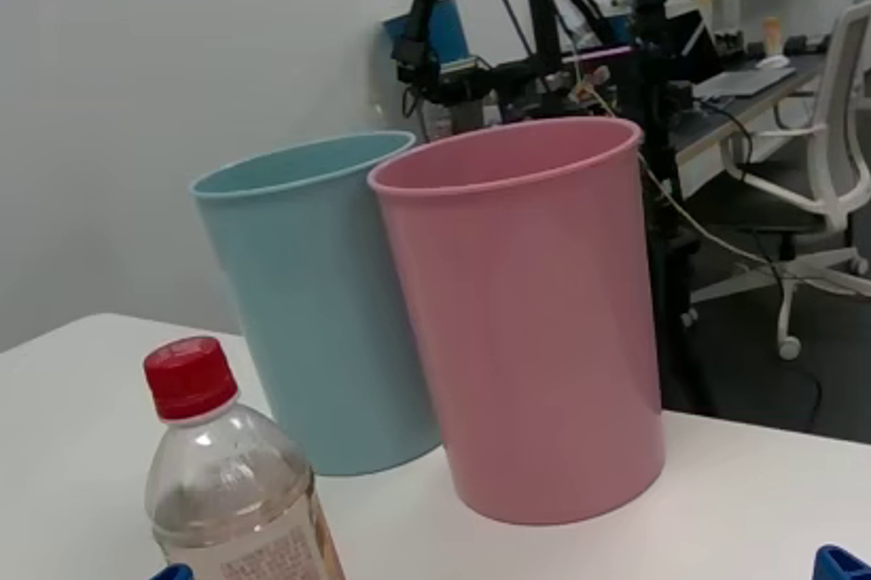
Can you estimate how wide the pink bin actually is? 14.0 cm
How far from the camera would you say the pink bin is? 45.0 cm
Give an estimate of the overall length of the pink bin. 26.7 cm
